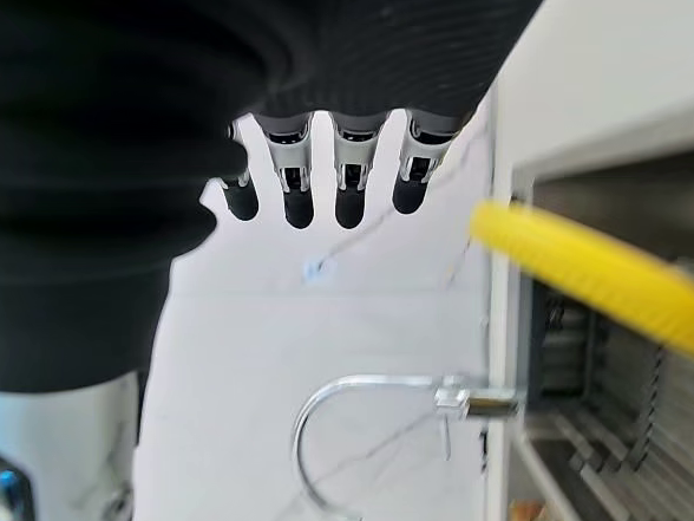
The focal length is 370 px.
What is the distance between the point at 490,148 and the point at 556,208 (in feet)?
0.684

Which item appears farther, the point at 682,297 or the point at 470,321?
the point at 470,321

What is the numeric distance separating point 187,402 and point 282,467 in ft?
0.718

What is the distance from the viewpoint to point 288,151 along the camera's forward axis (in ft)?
0.466

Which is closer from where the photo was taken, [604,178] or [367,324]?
[604,178]

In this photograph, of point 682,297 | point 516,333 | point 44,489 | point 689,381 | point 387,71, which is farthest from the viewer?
point 516,333

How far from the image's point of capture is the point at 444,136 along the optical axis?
13.3cm

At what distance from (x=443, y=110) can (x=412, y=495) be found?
0.728m

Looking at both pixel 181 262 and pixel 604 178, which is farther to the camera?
pixel 181 262

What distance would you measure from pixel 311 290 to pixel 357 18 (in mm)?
581

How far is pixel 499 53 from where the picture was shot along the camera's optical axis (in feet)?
0.281

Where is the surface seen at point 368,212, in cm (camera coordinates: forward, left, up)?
(61.5, -3.5, 7.8)

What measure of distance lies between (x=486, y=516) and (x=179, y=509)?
0.577 m

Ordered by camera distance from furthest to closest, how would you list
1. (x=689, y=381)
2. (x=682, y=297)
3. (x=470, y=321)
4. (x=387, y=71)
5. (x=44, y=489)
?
(x=470, y=321) → (x=689, y=381) → (x=682, y=297) → (x=387, y=71) → (x=44, y=489)

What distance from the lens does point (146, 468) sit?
0.706 meters

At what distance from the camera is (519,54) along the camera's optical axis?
1.608 feet

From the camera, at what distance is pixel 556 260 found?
0.234 m

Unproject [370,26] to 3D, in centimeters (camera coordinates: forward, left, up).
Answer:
(7.0, -0.4, 4.3)

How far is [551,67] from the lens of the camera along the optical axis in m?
0.401

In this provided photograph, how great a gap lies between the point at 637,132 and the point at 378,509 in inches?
27.16

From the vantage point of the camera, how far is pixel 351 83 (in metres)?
0.087

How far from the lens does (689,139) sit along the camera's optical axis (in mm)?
213

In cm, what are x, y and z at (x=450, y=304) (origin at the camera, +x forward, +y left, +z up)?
(61.8, -16.8, -7.3)
